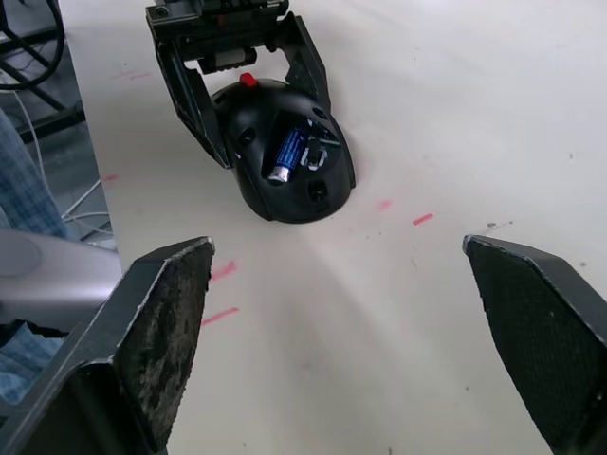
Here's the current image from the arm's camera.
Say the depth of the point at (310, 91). 21.2 cm
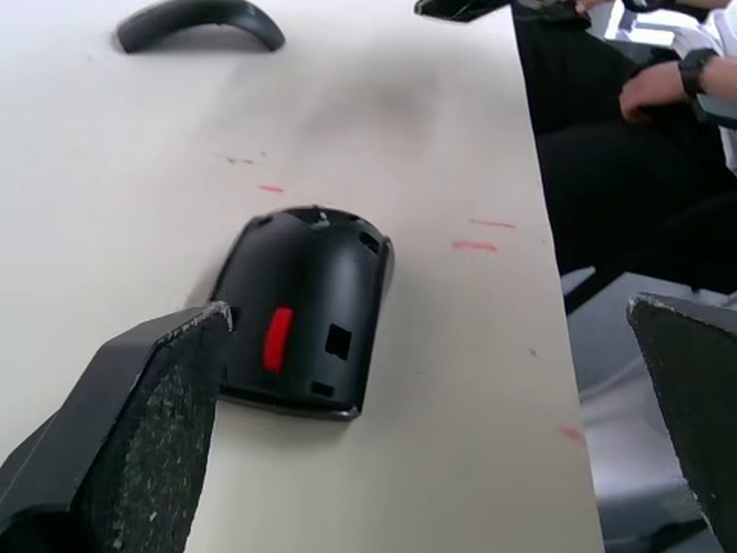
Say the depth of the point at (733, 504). 7.6 cm
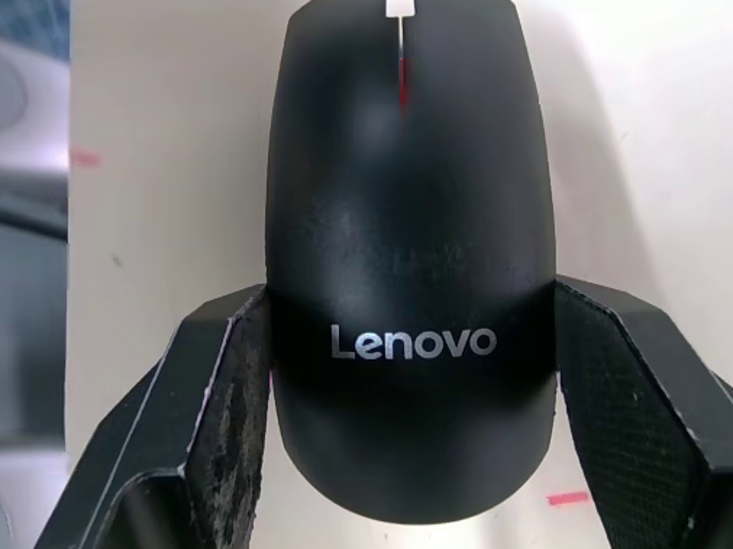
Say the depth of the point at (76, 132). 17.2 cm
